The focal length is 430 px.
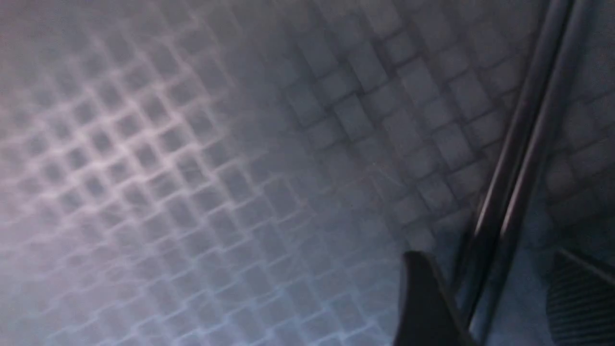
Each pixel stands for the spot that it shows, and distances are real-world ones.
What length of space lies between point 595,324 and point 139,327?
0.461 ft

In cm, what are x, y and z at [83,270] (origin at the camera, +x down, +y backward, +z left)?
(3.2, -15.8, 8.4)

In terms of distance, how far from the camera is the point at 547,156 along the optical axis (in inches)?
4.96

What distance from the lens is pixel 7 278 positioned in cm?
16.4

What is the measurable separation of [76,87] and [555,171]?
0.504ft

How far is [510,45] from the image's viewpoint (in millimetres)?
125

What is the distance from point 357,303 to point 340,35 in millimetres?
85

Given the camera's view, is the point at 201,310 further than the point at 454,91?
Yes

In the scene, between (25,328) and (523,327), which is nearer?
(523,327)

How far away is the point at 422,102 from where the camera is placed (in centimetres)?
13.0

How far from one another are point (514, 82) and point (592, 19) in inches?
1.00

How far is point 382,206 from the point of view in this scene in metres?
0.14

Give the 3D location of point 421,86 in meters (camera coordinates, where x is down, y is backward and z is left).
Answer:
(-0.028, -0.130, -0.031)

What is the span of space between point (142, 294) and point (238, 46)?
9.2 cm

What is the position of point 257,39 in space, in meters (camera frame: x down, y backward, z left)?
(-0.044, -0.136, 0.018)

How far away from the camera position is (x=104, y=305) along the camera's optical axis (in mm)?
159

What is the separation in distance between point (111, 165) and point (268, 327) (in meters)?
0.08

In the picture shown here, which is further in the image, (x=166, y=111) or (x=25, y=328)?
(x=25, y=328)

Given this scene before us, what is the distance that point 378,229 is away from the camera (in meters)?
0.14

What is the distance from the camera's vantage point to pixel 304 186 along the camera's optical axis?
0.14m

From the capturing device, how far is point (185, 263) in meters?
0.15
